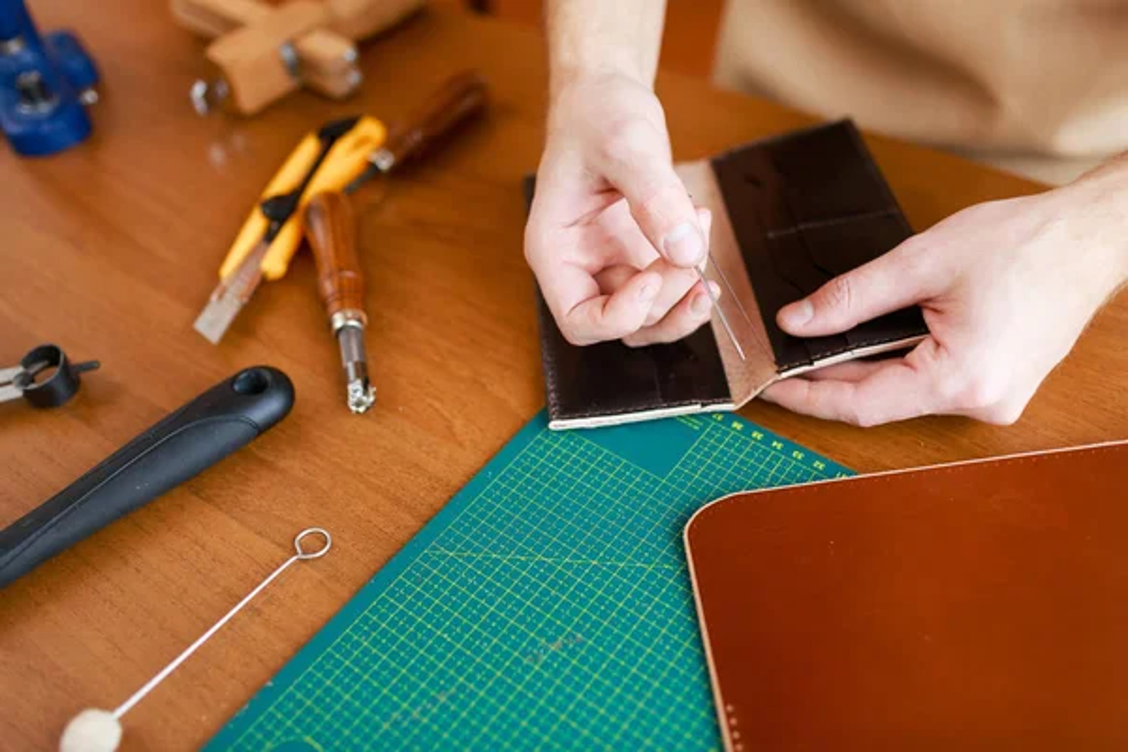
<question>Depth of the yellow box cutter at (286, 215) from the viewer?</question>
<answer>75.9 centimeters</answer>
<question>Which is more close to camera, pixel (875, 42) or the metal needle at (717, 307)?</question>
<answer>the metal needle at (717, 307)</answer>
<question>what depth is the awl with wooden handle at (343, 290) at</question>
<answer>70.6 centimeters</answer>
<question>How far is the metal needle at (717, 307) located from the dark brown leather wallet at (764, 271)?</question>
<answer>3.2 centimeters</answer>
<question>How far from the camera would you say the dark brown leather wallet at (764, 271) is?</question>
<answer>69.9 centimeters</answer>
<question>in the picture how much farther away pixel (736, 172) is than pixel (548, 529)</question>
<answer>12.6 centimeters</answer>
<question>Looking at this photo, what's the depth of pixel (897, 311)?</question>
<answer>65.7 centimeters</answer>
